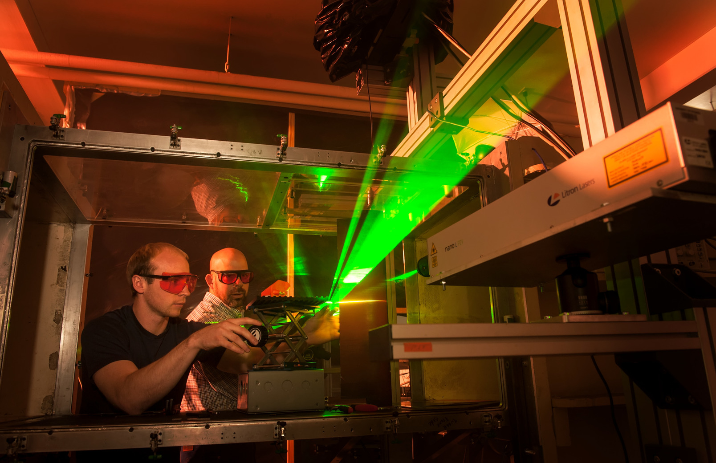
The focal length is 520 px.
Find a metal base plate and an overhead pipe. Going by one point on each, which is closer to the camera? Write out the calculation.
Metal base plate: at (592, 318), depth: about 94.0 cm
Overhead pipe: at (197, 83), depth: about 241.5 cm
Depths: 94.0 < 241.5
Answer: metal base plate
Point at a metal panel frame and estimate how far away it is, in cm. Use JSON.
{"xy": [71, 318], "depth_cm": 162.0}
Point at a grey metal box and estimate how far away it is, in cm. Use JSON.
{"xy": [281, 391], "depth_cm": 128.5}
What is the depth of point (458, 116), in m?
1.42
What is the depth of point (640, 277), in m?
1.14
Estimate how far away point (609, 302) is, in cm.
97.6
